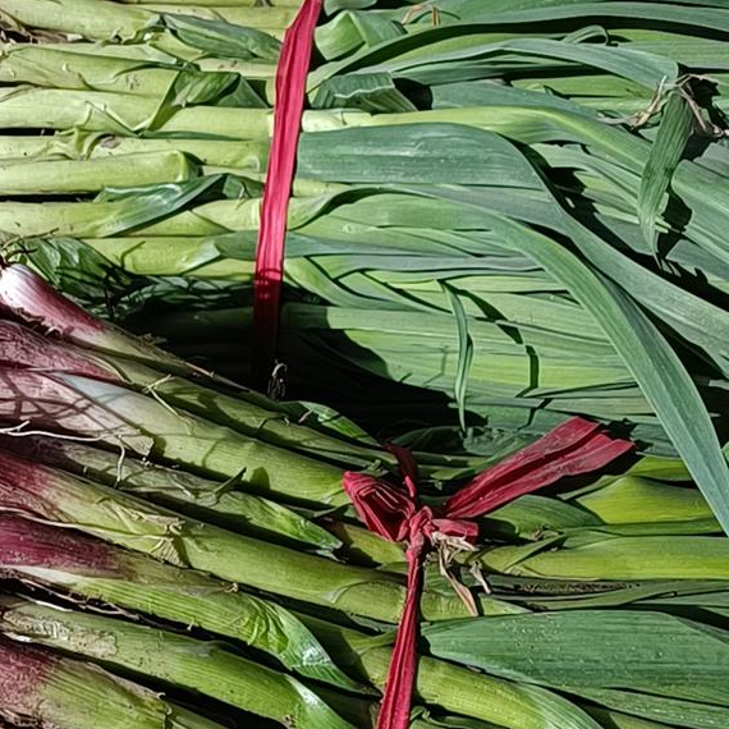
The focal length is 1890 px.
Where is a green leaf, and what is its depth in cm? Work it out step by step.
Location: (664, 164)
Edges: (651, 252), (681, 91)
Size in the image = √((681 − 651)² + (252 − 91)²) = 164 px
Real size ≈ 4.6 cm
Depth = focal length × real size / size in the image = 1890 × 4.6 / 164 = 53.0 cm
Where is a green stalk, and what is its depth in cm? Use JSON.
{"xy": [157, 537], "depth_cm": 52.9}
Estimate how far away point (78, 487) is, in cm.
53.0
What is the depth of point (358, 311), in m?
0.607
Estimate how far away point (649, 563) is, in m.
0.519
